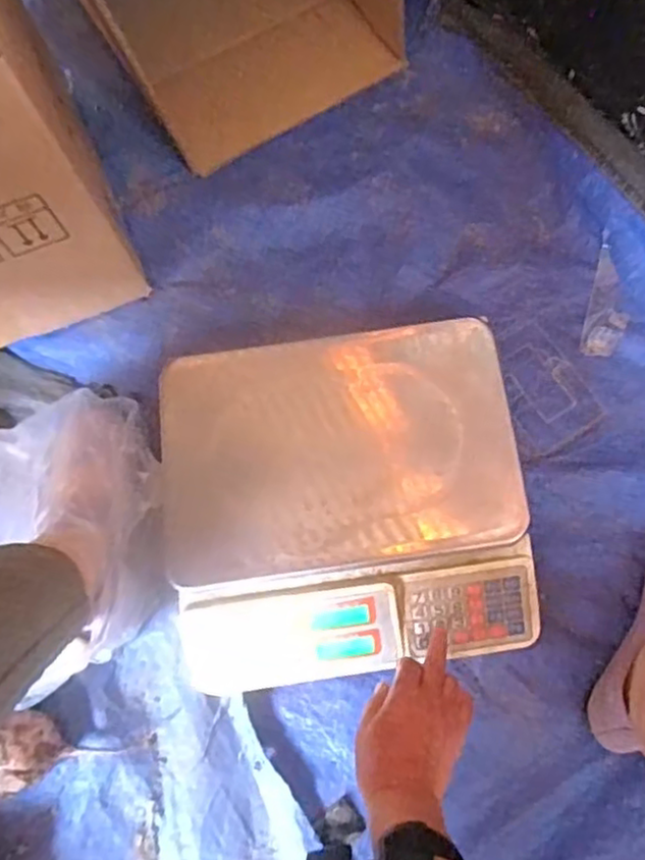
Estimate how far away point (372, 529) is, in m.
0.589
